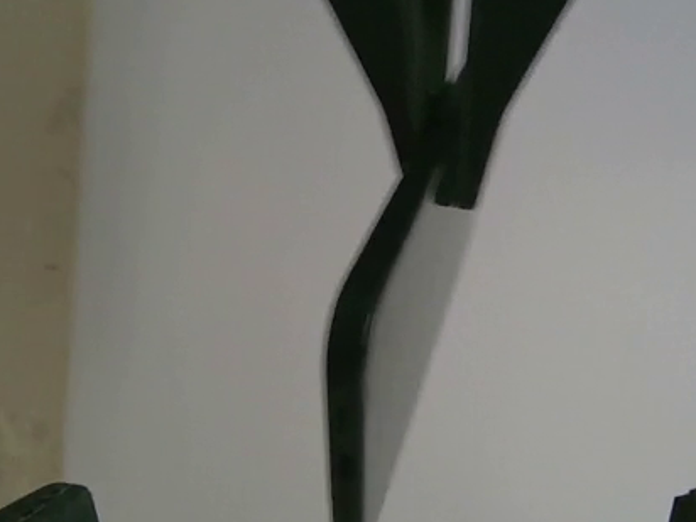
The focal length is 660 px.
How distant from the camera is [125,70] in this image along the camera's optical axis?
2.094ft

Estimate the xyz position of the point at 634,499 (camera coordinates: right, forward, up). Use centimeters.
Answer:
(24.1, 53.5, -20.0)

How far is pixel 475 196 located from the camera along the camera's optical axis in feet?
0.578

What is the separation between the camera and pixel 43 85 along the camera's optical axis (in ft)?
1.864

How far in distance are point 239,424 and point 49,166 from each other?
0.277m

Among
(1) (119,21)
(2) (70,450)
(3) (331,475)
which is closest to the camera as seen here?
(3) (331,475)

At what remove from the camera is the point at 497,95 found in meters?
0.147

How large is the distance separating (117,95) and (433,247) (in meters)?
0.551

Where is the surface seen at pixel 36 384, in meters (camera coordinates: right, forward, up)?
(-0.262, 0.561, -0.104)

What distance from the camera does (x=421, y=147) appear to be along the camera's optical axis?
0.163 meters

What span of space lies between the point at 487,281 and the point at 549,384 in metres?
0.103

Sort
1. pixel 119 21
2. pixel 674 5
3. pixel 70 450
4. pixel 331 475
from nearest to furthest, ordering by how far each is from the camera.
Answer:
pixel 331 475, pixel 674 5, pixel 70 450, pixel 119 21

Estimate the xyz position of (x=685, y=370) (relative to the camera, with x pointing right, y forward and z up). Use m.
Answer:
(0.283, 0.538, -0.092)

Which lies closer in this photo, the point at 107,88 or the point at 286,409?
the point at 286,409

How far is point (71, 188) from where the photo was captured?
614mm

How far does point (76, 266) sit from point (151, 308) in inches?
3.24

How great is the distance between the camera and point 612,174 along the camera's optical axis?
1.837 feet

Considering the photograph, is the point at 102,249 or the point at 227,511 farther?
the point at 102,249

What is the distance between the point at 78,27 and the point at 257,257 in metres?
0.268

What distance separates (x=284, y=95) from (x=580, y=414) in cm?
38.6

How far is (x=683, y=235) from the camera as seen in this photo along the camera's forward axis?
54.7cm

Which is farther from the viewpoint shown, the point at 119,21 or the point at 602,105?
the point at 119,21

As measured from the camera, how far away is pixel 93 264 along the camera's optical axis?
2.038 feet
